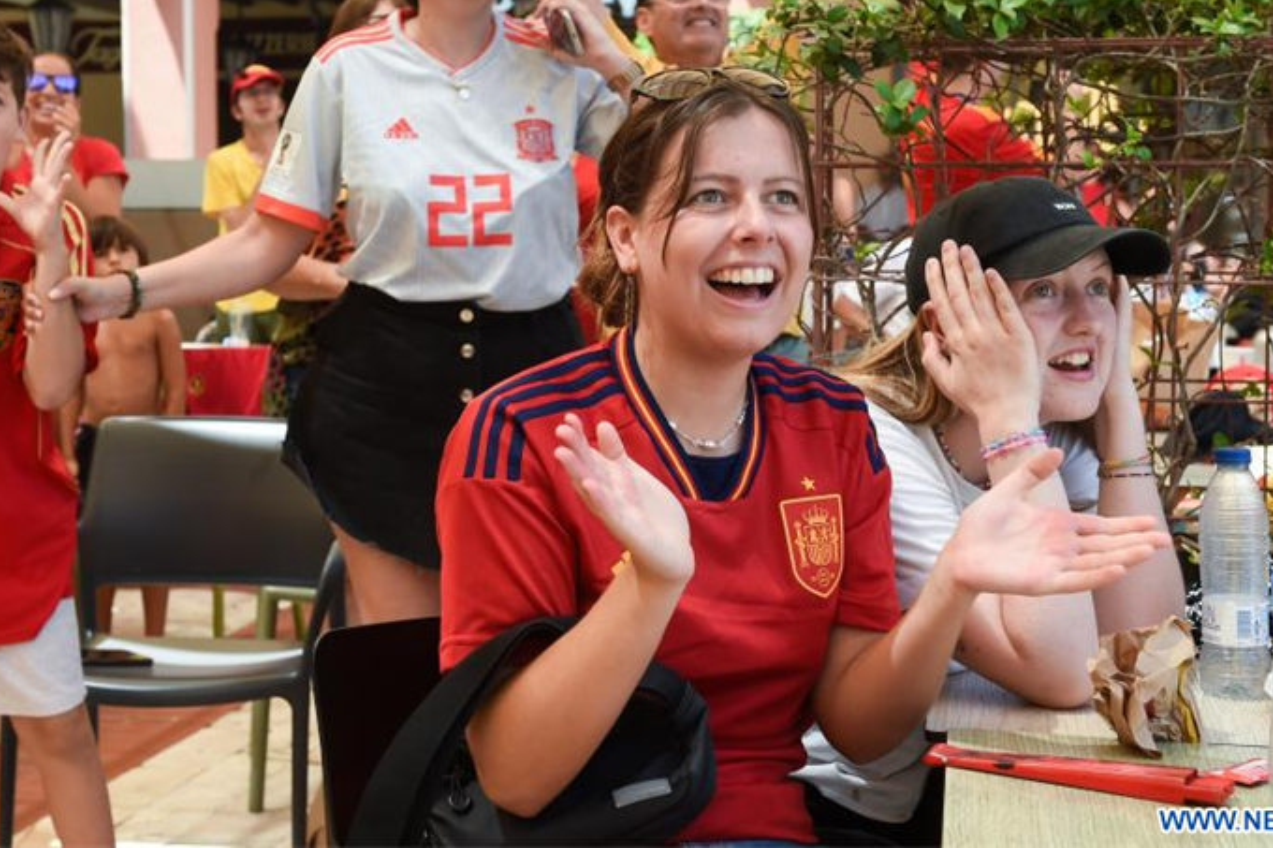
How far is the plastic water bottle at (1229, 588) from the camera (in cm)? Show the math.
Edge pixels: (1233, 447), (1236, 699)
Physical size ~ 28.5 cm
Size in the image = sqrt((1236 - 1233)**2 + (699 - 447)**2) = 252 px
Focal length ~ 1750 px
Depth = focal length * physical size / size in the image = 1750 * 28.5 / 252 = 197.9 cm
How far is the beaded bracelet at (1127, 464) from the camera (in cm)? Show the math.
Edge pixels: (1101, 467), (1153, 463)
Physical size ~ 6.3 cm
Size in the image = sqrt((1153 - 1101)**2 + (467 - 463)**2) = 52 px
Depth = focal length * physical size / size in the image = 1750 * 6.3 / 52 = 212.0 cm
